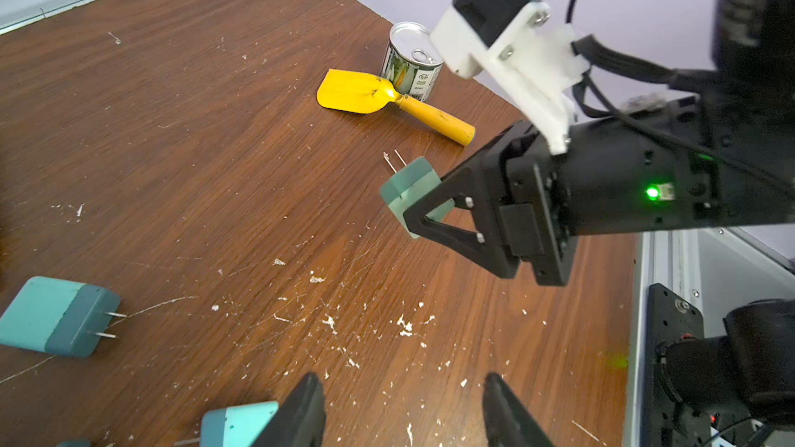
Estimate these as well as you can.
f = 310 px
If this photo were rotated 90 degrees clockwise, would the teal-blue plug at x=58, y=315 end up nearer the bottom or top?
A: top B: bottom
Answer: A
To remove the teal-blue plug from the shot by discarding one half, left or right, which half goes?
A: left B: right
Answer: A
